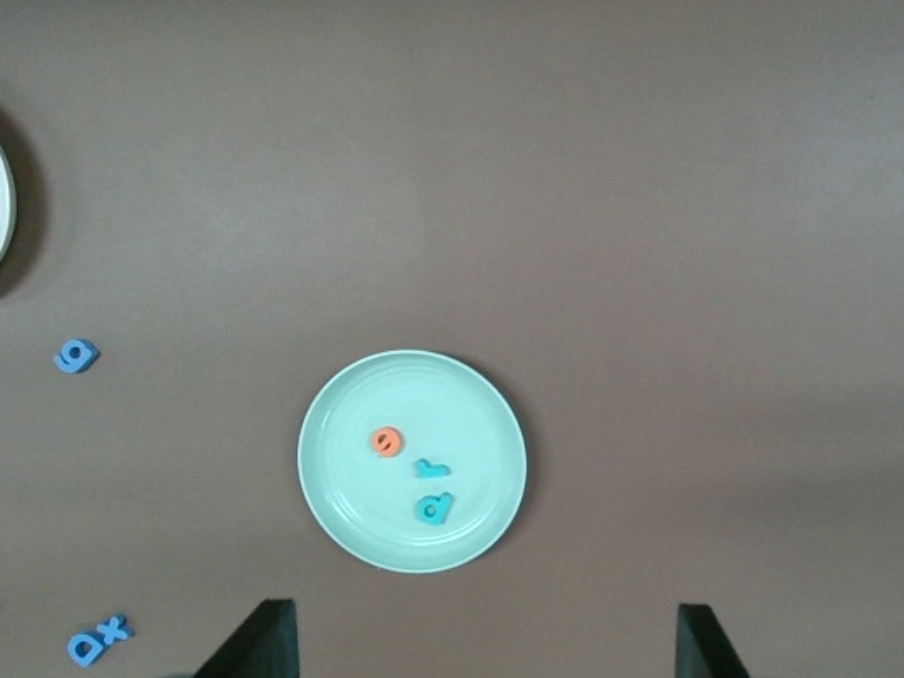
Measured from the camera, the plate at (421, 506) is 579 millimeters away.
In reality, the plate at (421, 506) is 198 millimeters wide.
